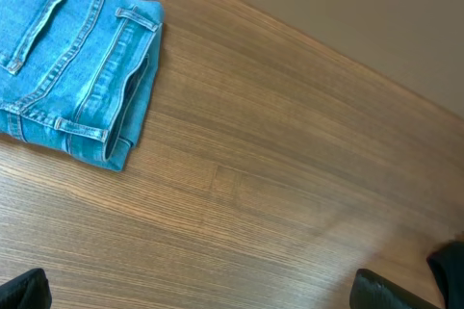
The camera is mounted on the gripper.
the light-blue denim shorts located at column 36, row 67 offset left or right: 17 centimeters to the left.
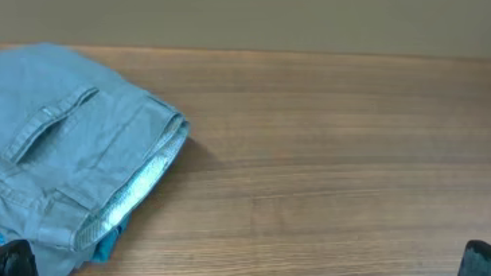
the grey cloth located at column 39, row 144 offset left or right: 23 centimeters to the left.
